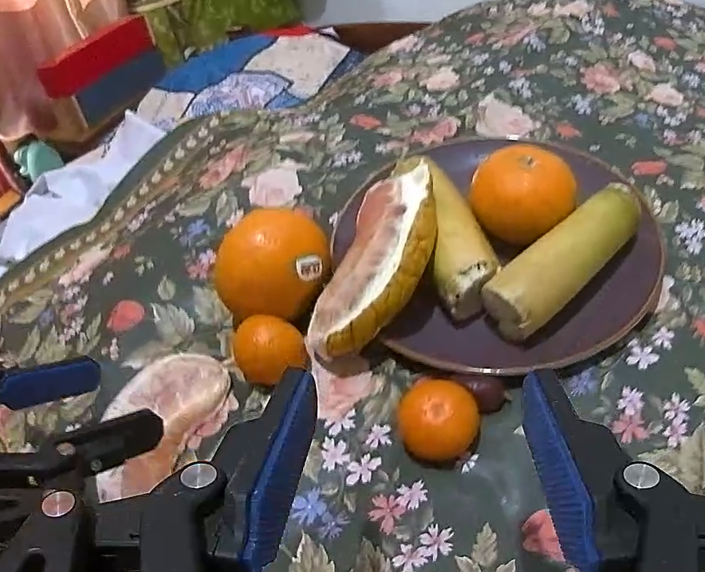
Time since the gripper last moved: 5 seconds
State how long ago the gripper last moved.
5 seconds ago
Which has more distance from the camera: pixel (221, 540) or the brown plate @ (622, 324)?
The brown plate @ (622, 324)
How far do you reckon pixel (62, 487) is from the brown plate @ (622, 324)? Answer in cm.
Approximately 24.5 centimeters
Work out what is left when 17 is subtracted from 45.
Subtracting 17 from 45 leaves 28.
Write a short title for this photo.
Fruit and a Plate on Floral Fabric
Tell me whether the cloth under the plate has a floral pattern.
Yes, it does.
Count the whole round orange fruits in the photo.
There are four whole round orange fruits.
